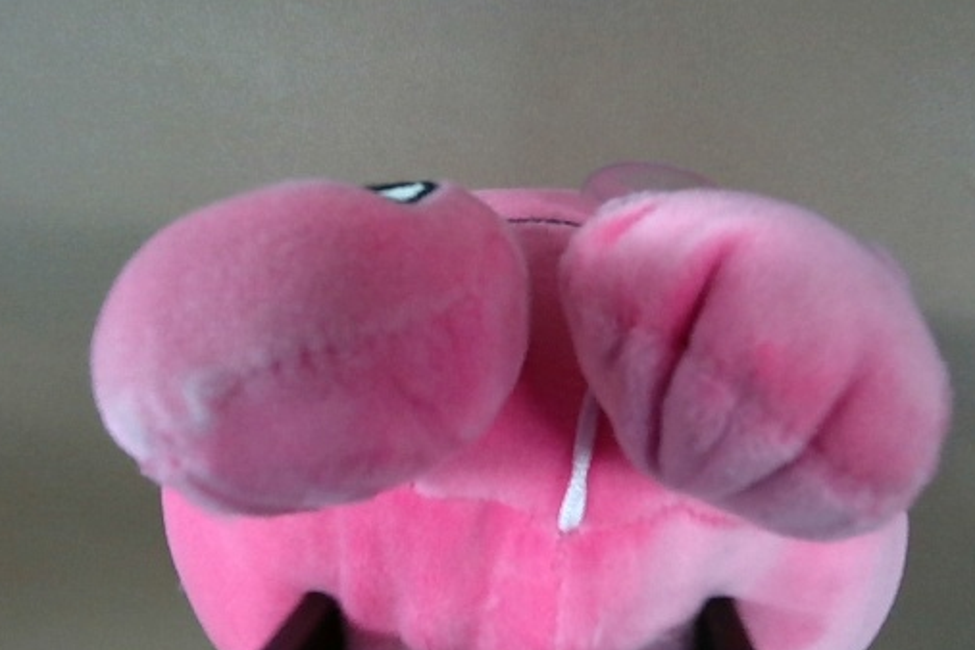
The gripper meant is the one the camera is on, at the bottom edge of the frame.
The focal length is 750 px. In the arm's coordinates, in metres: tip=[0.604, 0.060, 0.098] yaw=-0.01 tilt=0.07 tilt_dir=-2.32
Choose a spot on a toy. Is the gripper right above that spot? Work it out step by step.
Toy: at (531, 524)
Spot straight below the gripper: (526, 625)
Error right in the picture ≈ 0.006 m
Error up in the picture ≈ 0.039 m
Picture right, in the arm's axes = (cos(yaw), sin(yaw)) = (cos(-0.01), sin(-0.01)) = (1.000, -0.010)
Picture up, in the arm's axes = (-sin(yaw), cos(yaw)) = (0.010, 1.000)
Move = error right · picture right + error up · picture up = 0.006 · (1.000, -0.010) + 0.039 · (0.010, 1.000) = (0.006, 0.039) m
Target = tip + move = (0.604, 0.060) + (0.006, 0.039) = (0.610, 0.099) m
Distance to move = √(0.006² + 0.039²) = 0.039 m
Lined up (within 0.02 m)? 0.039 ≥ 0.02, so no
